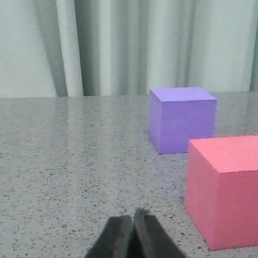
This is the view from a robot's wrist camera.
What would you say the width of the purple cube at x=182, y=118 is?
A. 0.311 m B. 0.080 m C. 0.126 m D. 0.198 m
B. 0.080 m
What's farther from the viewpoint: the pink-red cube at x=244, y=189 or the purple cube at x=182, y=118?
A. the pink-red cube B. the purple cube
B. the purple cube
